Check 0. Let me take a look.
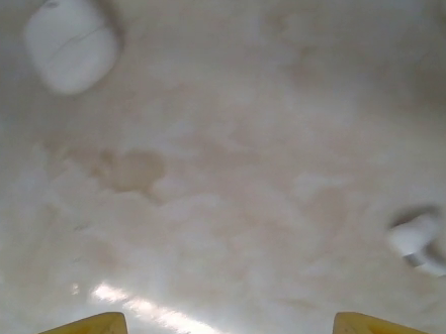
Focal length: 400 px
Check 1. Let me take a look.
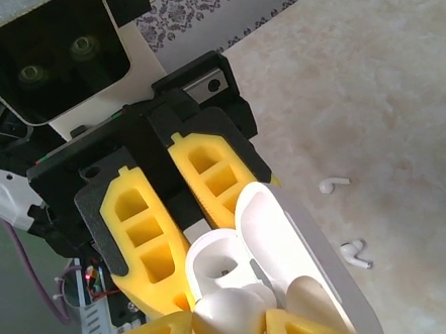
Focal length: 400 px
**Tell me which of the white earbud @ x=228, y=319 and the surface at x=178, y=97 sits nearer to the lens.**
The white earbud @ x=228, y=319

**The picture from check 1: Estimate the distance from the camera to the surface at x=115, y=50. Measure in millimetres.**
131 millimeters

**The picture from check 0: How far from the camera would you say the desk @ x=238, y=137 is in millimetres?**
207 millimeters

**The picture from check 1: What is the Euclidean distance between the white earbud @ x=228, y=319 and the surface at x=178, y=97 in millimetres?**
98 millimeters

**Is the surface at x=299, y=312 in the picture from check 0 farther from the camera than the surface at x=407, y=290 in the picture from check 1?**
No

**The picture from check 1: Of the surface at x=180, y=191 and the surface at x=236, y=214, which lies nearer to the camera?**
The surface at x=236, y=214

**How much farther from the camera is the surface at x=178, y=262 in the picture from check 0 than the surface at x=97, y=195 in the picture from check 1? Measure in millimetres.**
78 millimeters

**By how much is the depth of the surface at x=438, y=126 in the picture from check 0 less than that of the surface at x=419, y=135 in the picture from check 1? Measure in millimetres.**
239 millimeters

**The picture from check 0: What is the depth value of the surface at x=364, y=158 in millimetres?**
194 millimeters

